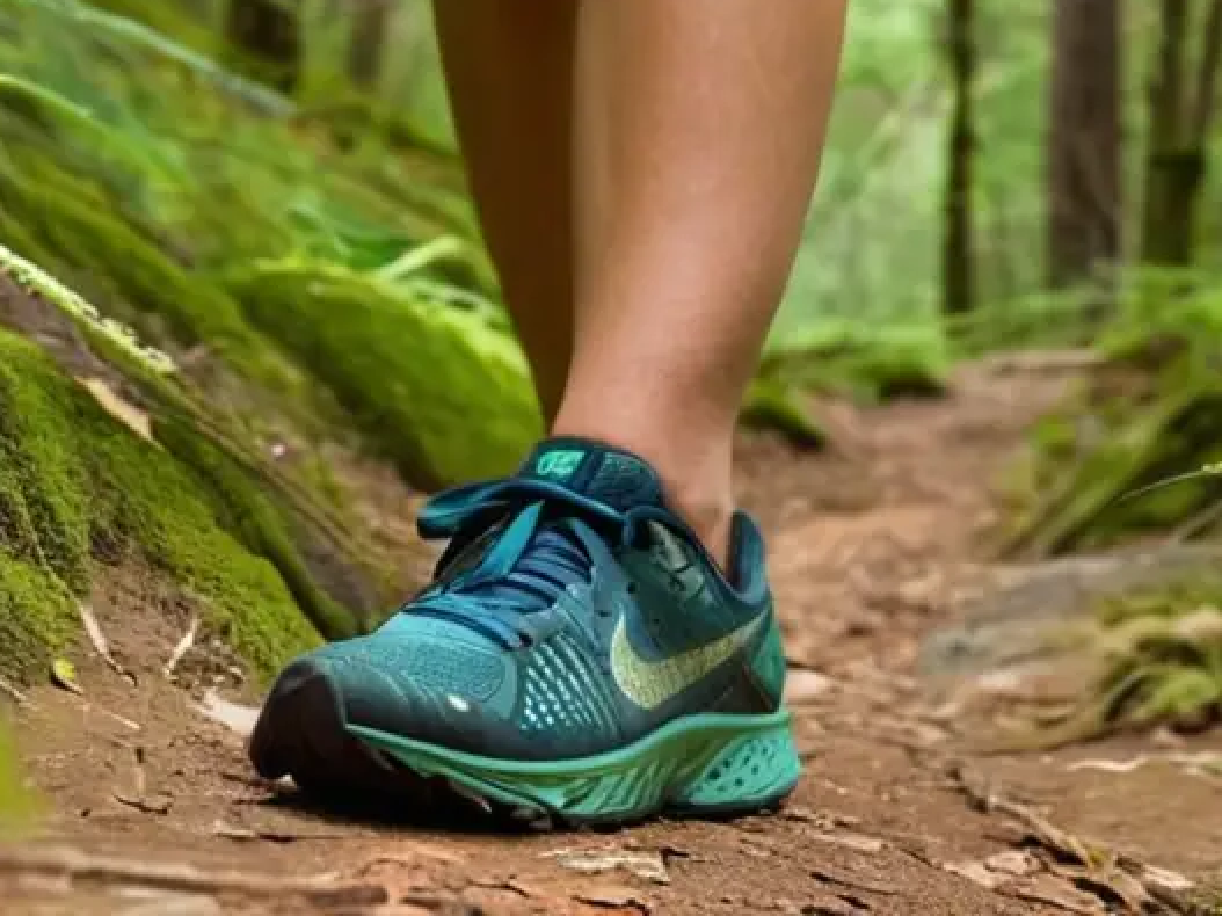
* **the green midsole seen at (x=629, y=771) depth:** 111.9 centimeters
